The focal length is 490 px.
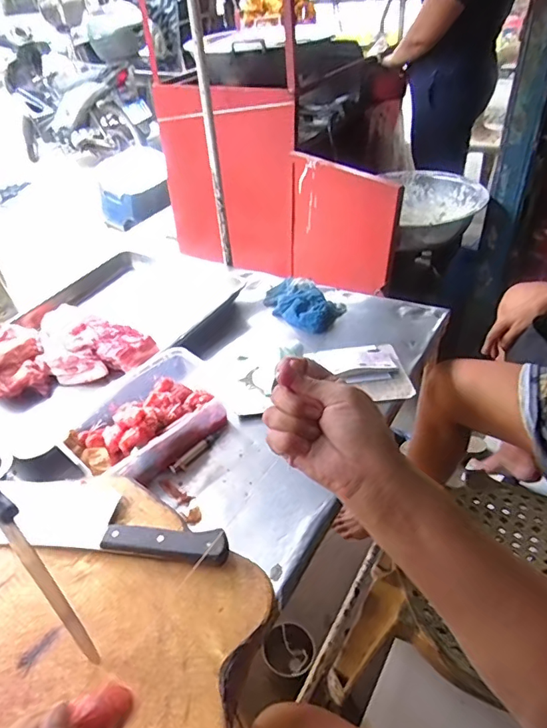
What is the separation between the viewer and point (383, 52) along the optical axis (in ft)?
6.38

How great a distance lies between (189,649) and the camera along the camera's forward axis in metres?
0.44

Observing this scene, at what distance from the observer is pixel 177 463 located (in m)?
0.72

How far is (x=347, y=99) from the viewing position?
1744mm

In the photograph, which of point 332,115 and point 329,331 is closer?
point 329,331

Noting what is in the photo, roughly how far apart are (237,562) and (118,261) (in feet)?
2.89

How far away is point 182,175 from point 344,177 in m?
0.70

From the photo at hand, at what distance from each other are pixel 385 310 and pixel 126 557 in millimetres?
720

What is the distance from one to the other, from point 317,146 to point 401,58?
0.49 meters

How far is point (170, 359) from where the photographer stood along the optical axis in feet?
2.68

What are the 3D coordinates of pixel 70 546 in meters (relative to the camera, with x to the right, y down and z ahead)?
(-0.224, 0.201, 0.519)

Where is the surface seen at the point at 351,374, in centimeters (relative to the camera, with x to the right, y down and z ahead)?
(13.3, 2.0, 85.7)

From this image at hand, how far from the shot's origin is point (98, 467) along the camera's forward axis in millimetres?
656

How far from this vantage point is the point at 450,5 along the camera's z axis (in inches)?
60.75

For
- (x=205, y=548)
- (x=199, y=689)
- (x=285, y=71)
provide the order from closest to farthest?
(x=199, y=689) → (x=205, y=548) → (x=285, y=71)

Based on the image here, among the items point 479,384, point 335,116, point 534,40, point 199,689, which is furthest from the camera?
point 335,116

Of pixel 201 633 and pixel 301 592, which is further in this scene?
pixel 301 592

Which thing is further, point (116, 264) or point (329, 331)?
point (116, 264)

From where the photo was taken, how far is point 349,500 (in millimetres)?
376

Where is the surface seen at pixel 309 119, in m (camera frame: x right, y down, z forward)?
(0.128, -0.887, 1.834)

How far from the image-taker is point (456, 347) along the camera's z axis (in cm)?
169.9

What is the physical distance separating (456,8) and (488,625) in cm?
175.2

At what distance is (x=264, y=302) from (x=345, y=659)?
780 mm
